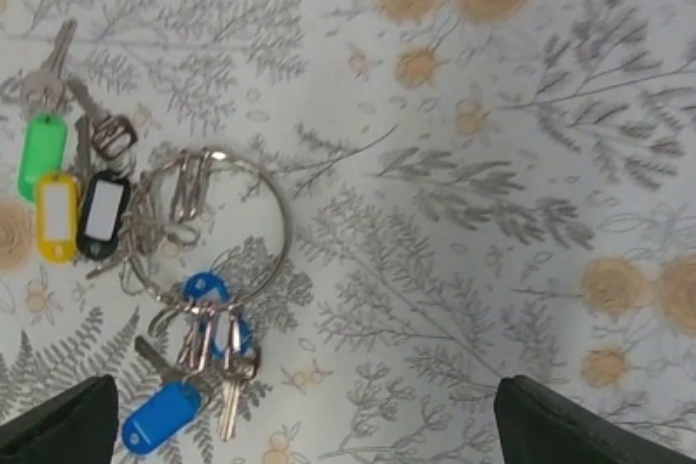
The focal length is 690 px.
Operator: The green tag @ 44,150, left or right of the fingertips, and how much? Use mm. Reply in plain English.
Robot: Probably 144 millimetres to the left.
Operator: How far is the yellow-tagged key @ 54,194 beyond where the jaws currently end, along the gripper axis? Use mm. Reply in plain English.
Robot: Still 195 millimetres.
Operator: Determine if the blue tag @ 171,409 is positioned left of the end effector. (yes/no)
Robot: Yes
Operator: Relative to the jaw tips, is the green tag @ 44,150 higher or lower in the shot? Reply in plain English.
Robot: The green tag @ 44,150 is higher in the shot.
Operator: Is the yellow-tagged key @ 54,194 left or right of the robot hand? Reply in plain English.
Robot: I'm going with left.
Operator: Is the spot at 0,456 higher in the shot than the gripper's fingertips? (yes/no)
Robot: No.
